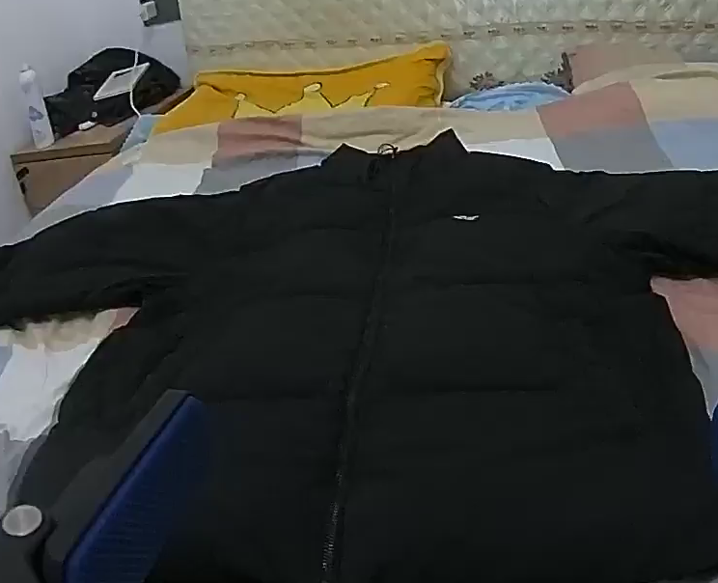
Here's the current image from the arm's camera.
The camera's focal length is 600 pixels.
Query: Which one is more distant from the lens: point (692, 140) or point (368, 557)?
(A) point (368, 557) (B) point (692, 140)
Result: B
Query: Do you think point (366, 191) or point (428, 20) is closer to the camera?
(A) point (428, 20) (B) point (366, 191)
Result: B
Query: Please tell me the depth of point (292, 273) as seen from the camera.
(A) 65.9 cm (B) 119.6 cm
Result: A
Query: What depth would a depth sensor at the camera report for point (379, 170)?
(A) 53.7 cm (B) 128.8 cm (C) 83.2 cm
Result: C
Query: What's the depth to point (350, 20)?
(A) 66.3 cm (B) 129.0 cm (C) 250.9 cm
Result: B
Query: Distance between point (292, 273) and point (379, 170) please
(A) 52.9 cm (B) 25.1 cm (C) 12.0 cm (D) 111.2 cm
Result: B
